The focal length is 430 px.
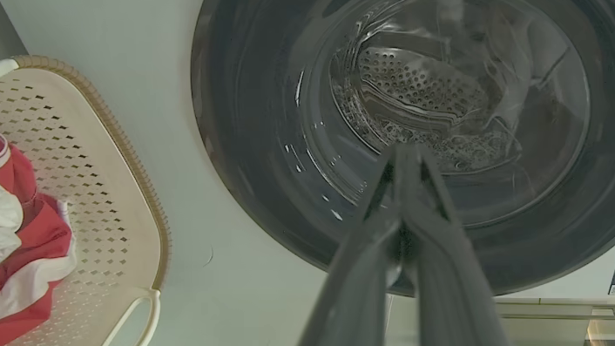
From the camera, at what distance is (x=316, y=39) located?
16.17 inches

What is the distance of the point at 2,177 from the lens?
478mm

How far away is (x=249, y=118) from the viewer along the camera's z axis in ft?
1.46

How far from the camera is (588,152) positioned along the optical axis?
1.247ft

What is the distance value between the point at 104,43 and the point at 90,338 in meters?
0.31

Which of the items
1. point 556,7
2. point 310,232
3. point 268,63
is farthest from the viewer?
point 310,232

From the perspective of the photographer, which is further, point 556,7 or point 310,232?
point 310,232

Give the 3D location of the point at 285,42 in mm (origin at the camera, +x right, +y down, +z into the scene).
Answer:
(-20, -125, 404)

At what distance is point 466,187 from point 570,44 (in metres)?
0.21

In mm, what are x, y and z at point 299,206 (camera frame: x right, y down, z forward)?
(-7, 38, 503)

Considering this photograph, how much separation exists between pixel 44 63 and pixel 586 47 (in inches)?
18.85

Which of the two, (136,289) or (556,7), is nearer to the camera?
(556,7)

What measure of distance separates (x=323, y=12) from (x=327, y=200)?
8.64 inches

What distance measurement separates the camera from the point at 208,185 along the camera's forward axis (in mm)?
545

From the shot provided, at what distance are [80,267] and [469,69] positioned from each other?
1.664ft

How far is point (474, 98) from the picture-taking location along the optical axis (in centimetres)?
42.9

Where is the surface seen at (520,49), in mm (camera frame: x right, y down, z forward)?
(206, -121, 370)

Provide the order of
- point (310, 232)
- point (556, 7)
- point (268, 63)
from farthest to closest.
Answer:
point (310, 232), point (268, 63), point (556, 7)

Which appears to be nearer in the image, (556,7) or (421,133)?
(556,7)

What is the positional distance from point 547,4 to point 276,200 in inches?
13.57

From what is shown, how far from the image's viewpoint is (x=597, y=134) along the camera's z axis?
1.199 feet

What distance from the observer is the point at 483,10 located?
359 millimetres

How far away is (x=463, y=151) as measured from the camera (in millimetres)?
467
